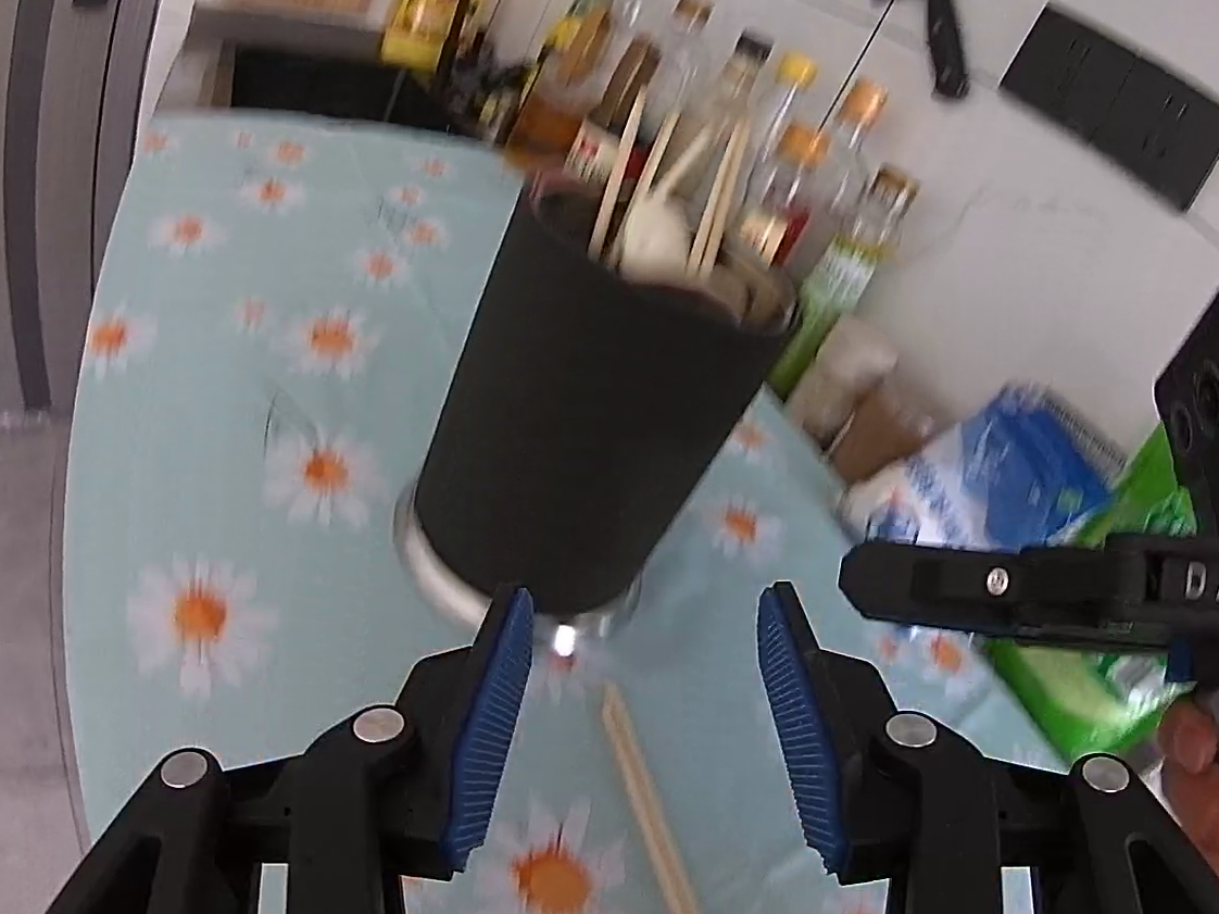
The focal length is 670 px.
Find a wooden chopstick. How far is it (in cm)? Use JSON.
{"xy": [667, 864], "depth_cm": 21.6}
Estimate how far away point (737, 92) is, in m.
0.55
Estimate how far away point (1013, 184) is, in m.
0.42
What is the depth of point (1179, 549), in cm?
10.1
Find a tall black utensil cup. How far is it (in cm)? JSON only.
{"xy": [594, 398], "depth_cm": 20.4}
